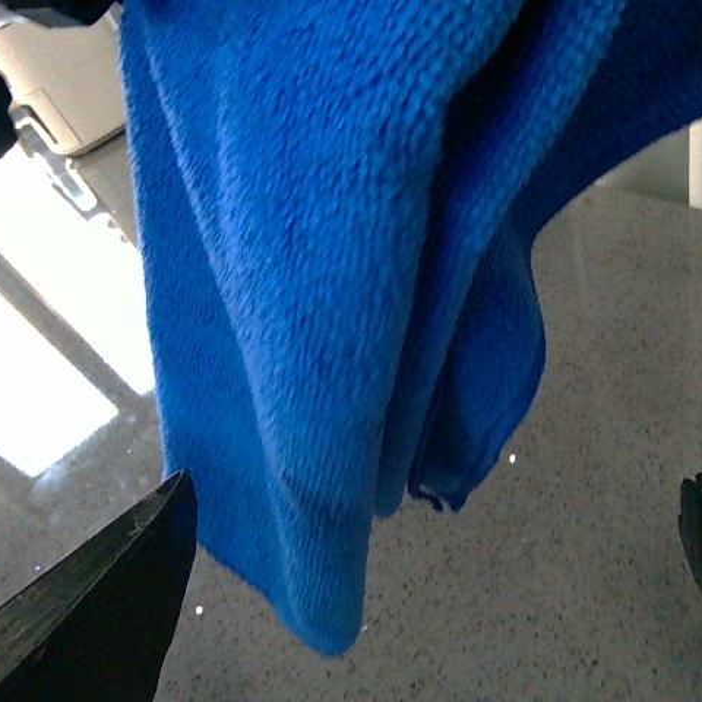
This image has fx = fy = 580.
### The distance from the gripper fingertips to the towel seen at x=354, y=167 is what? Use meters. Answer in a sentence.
The Euclidean distance from the gripper fingertips to the towel seen at x=354, y=167 is 0.055 m.

